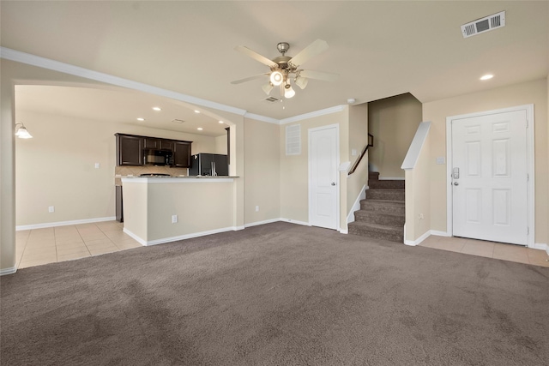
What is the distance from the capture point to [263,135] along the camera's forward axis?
548 cm

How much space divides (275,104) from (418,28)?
2691 mm

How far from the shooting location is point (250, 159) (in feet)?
17.0

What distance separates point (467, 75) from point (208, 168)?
6.04m

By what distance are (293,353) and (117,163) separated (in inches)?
257

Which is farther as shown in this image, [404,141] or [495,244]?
[404,141]

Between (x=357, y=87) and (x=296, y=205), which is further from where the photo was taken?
(x=296, y=205)

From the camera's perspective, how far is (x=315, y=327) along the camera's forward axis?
1.68 m

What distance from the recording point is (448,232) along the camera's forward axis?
4125 millimetres

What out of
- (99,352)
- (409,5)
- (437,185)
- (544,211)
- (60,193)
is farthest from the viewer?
(60,193)

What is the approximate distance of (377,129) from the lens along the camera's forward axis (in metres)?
5.96

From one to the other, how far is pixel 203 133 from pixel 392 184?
5.72m

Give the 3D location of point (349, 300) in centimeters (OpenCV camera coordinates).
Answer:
(66, 103, 205)

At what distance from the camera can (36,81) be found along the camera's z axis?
2.81 m

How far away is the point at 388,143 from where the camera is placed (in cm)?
576

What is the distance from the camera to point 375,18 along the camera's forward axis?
209cm

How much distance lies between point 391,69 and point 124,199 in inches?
206

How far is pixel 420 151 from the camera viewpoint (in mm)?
3834

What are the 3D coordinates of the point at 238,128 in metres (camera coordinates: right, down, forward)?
(-0.75, -1.15, 4.89)

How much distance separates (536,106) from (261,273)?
4.57 meters

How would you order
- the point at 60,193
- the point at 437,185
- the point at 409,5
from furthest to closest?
the point at 60,193 → the point at 437,185 → the point at 409,5

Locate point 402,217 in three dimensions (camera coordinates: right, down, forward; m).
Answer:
(2.27, 0.61, 4.12)
